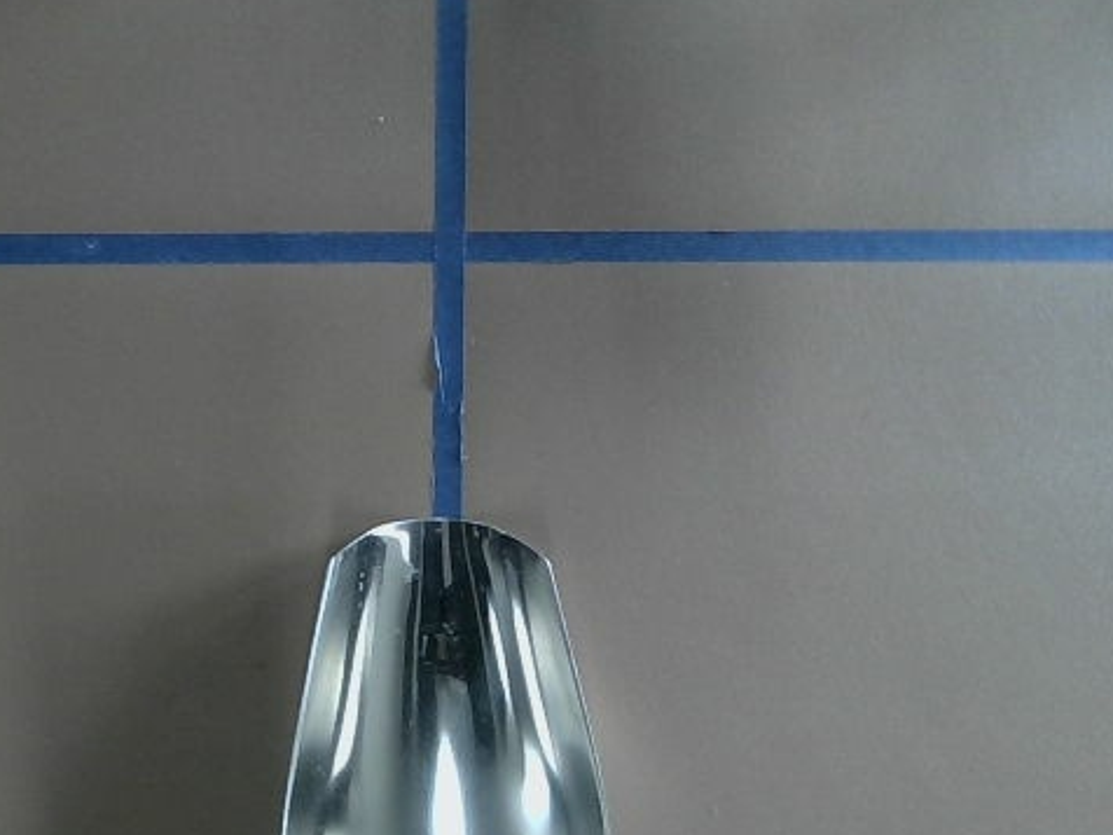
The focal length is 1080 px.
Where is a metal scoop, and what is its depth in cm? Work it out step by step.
Location: (443, 810)
Opposite edges: (287, 802), (604, 823)
Apparent span = √((604 - 287)² + (823 - 802)²) = 318 px
Physical span ≈ 9.6 cm
Distance = focal length × physical span / apparent span = 1080 × 9.6 / 318 = 32.6 cm
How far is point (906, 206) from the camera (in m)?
0.350
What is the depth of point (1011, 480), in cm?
35.2
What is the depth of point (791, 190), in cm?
35.1
